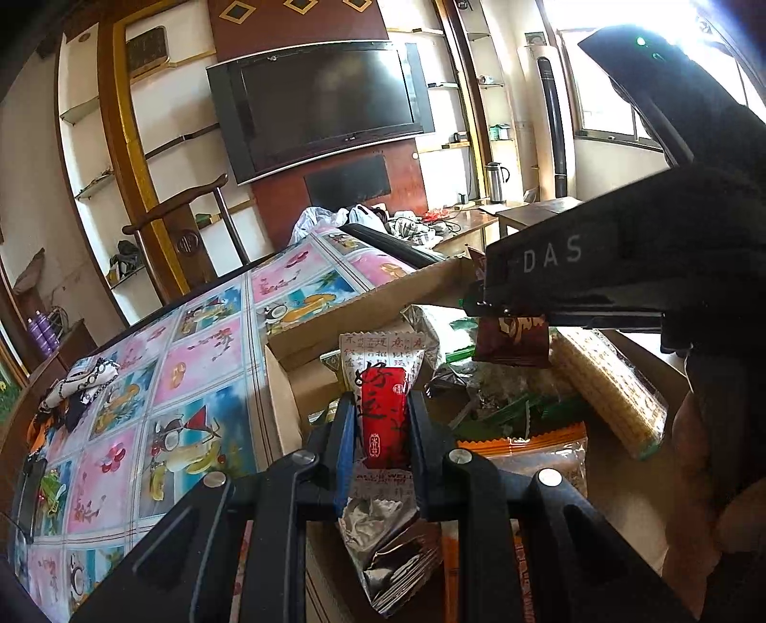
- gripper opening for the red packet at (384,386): 1.6 cm.
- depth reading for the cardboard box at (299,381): 24.0 cm.
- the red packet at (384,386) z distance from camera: 11.3 cm.
